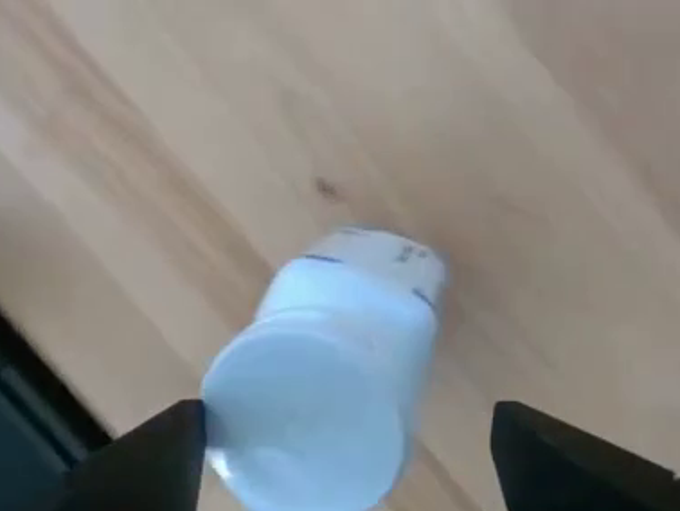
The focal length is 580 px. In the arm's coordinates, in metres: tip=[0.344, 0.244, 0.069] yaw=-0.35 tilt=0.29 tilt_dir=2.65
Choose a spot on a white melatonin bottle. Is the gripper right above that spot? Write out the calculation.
White melatonin bottle: at (330, 389)
Spot straight below the gripper: (361, 422)
Gap right in the picture ≈ -0.004 m
Gap up in the picture ≈ 0.009 m
Picture right, in the arm's axes = (cos(yaw), sin(yaw)) = (cos(-0.35), sin(-0.35)) = (0.939, -0.343)
Picture up, in the arm's axes = (-sin(yaw), cos(yaw)) = (0.343, 0.939)
Move = gap right × picture right + gap up × picture up = -0.004 × (0.939, -0.343) + 0.009 × (0.343, 0.939) = (-0.001, 0.010) m
Target = tip + move = (0.344, 0.244) + (-0.001, 0.010) = (0.343, 0.254) m
Length of the move = √((-0.001)² + 0.010²) = 0.010 m
Lined up (within 0.02 m)? 0.010 < 0.02, so yes
